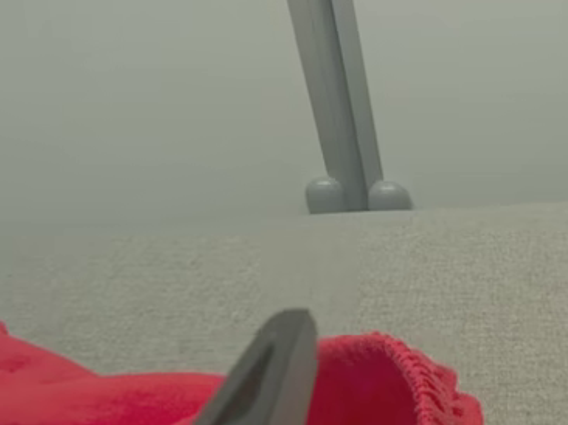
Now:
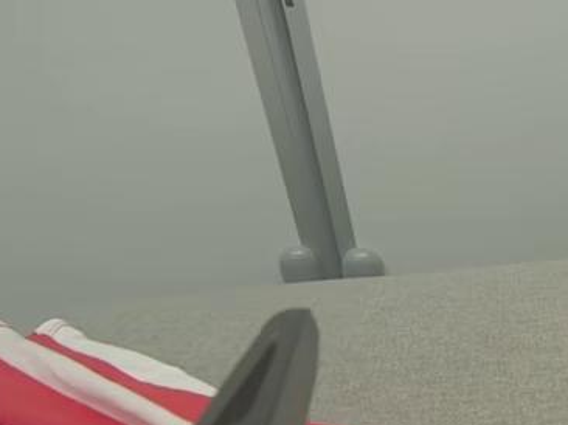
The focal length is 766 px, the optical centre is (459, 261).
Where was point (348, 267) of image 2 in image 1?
[374, 199]
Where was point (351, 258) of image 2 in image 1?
[378, 190]
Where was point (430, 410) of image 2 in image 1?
[475, 346]
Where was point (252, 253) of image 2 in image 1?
[277, 182]
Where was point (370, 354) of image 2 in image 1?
[411, 288]
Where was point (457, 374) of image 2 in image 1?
[501, 312]
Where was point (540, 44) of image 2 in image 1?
out of view
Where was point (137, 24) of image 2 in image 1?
out of view
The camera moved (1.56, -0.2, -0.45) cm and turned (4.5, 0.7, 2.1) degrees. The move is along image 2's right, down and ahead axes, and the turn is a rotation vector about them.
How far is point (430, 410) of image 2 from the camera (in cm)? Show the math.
In image 1: (475, 346)
Lens distortion: small
Without the rotation = (475, 346) rotated by (-4.5, -0.7, -2.1) degrees = (470, 407)
Parallax in x = 470 - 430 = 40 px
Pixels from centre = 470 - 459 = 11 px
Depth = (focal length × move right - pixels from centre × move ahead) / parallax = (766 × 1.56 - 11 × (-0.45)) / 40 = (1194.96 - (-4.95)) / 40 = 1199.91 / 40 = 30.0 cm
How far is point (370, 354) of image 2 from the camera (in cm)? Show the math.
In image 1: (411, 288)
Lens distortion: small
Without the rotation = (411, 288) rotated by (-4.5, -0.7, -2.1) degrees = (403, 350)
Parallax in x = 403 - 370 = 33 px
Pixels from centre = 403 - 459 = -56 px
Depth = (focal length × move right - pixels from centre × move ahead) / parallax = (766 × 1.56 - (-56) × (-0.45)) / 33 = (1194.96 - 25.2) / 33 = 1169.76 / 33 = 35.4 cm
